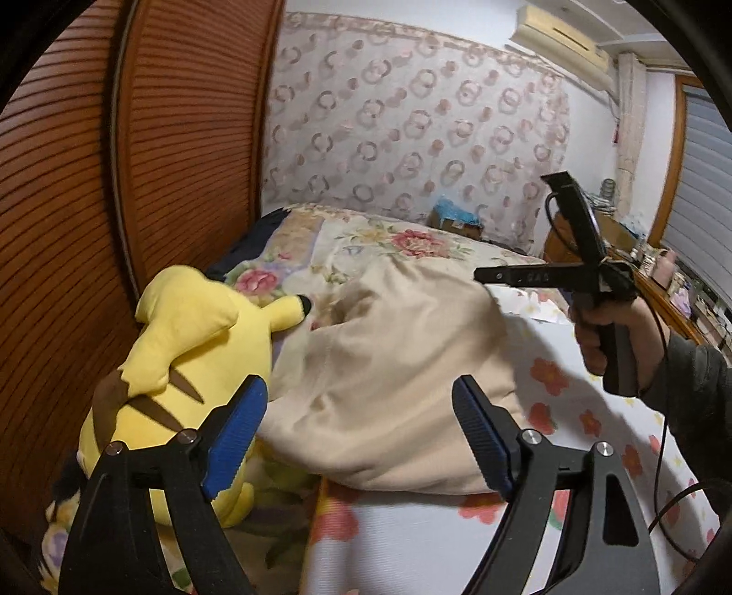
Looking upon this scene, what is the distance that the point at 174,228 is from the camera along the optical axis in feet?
1.928

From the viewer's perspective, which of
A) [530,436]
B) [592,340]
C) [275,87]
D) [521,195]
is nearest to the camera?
[530,436]

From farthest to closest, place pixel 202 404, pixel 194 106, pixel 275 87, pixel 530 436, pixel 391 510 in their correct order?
pixel 275 87 → pixel 194 106 → pixel 202 404 → pixel 391 510 → pixel 530 436

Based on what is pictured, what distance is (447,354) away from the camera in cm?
19.8

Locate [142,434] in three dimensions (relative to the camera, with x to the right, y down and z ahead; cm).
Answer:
(-21.7, 12.6, 20.0)

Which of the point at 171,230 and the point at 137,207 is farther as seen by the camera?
the point at 171,230

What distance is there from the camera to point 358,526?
0.123 metres

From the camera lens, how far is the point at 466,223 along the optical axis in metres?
1.703

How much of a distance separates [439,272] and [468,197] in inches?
72.15

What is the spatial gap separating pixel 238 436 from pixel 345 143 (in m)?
1.960

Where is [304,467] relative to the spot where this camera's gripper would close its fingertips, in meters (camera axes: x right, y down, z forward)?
(-0.029, 0.051, 0.002)

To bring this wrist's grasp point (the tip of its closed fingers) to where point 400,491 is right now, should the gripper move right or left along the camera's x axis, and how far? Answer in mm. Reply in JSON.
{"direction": "right", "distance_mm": 26}

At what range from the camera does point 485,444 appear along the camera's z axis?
7.5 centimetres

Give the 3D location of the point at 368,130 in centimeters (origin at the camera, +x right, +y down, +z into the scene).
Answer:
(6.1, -117.2, 160.8)

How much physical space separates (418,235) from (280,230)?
607 millimetres

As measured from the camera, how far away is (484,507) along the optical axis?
0.444 ft

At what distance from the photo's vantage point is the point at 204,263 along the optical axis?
78.4cm

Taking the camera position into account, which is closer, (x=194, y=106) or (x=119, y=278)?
(x=119, y=278)

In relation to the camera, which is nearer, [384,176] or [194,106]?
[194,106]

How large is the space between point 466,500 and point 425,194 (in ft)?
6.431

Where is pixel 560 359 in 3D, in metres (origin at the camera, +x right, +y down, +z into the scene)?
(0.229, 0.059, 0.259)

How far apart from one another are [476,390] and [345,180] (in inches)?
77.02

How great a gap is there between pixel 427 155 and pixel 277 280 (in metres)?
1.542

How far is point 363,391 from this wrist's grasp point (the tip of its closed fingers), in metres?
0.036

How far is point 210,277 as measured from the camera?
25.10 inches

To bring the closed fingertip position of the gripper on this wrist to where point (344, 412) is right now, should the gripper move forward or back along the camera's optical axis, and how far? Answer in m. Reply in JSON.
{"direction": "forward", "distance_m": 0.025}

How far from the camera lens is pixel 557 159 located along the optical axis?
150.0cm
